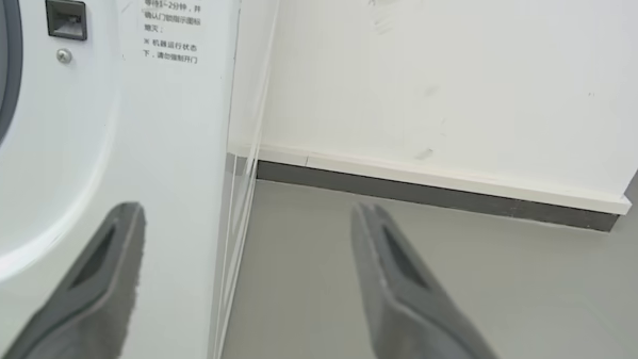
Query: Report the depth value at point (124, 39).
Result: It's roughly 26.4 cm from the lens.
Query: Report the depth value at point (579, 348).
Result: It's roughly 80.5 cm from the lens.
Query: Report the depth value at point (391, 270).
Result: It's roughly 9.3 cm from the lens.
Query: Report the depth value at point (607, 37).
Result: It's roughly 85.1 cm from the lens.
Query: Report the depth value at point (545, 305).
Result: It's roughly 86.8 cm from the lens.
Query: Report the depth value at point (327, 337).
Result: It's roughly 73.7 cm from the lens.
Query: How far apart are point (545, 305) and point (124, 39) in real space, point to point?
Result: About 80.2 cm.
